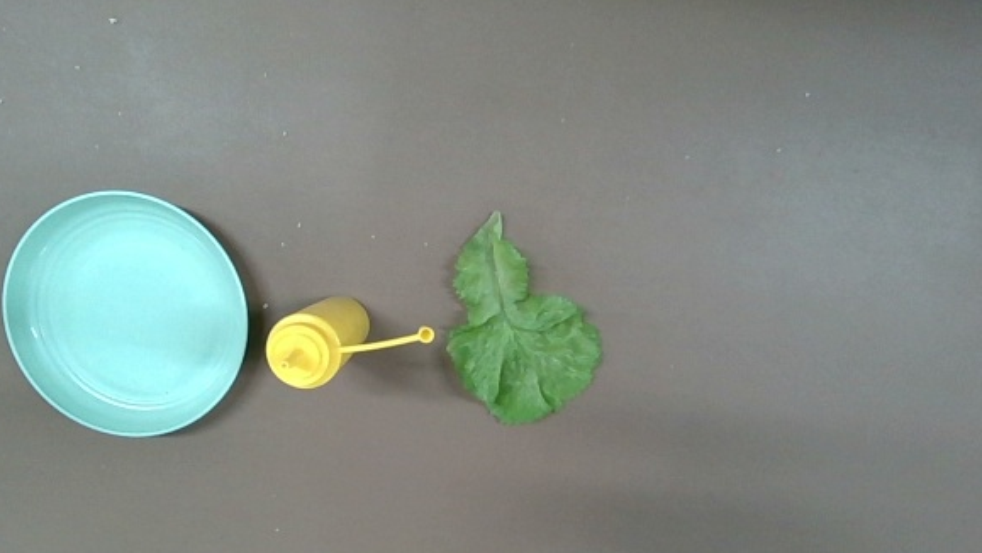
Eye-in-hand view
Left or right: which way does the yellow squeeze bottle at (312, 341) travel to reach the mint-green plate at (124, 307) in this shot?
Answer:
left
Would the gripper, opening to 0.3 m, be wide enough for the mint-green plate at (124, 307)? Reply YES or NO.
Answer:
YES
